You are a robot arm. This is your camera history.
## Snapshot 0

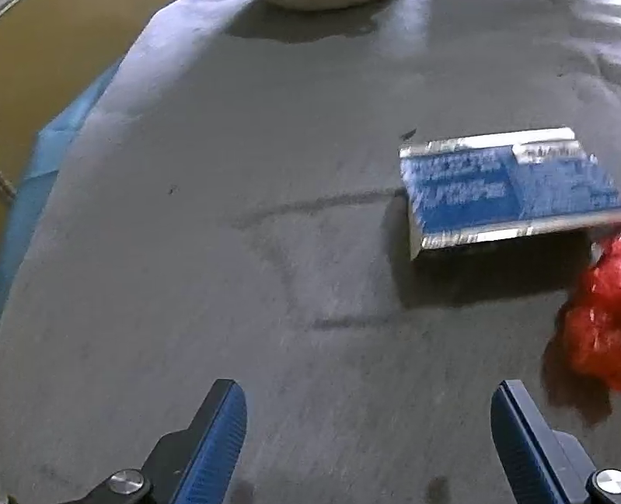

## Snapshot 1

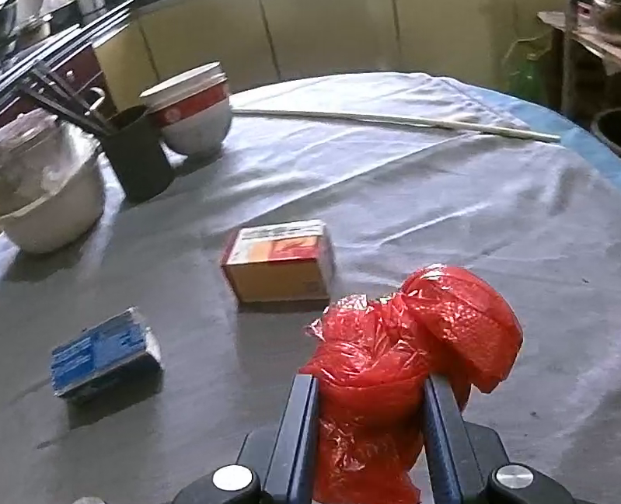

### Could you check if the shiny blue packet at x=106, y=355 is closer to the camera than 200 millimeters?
no

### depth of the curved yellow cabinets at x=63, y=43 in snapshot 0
Around 434 millimeters.

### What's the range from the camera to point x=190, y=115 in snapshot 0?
Around 323 millimeters.

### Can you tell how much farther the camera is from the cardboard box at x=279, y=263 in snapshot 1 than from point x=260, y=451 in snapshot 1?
About 279 millimeters further away.

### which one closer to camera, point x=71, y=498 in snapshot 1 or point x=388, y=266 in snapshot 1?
point x=71, y=498 in snapshot 1

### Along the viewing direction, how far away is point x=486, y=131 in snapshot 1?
I'd estimate 534 millimeters.

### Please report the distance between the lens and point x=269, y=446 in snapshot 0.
Estimated at 182 millimeters.

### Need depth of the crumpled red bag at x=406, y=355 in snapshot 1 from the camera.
That's 119 millimeters.

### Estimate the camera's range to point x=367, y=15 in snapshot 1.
Around 1442 millimeters.

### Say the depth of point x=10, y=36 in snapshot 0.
371 millimeters from the camera.

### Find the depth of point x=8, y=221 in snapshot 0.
It's about 304 millimeters away.

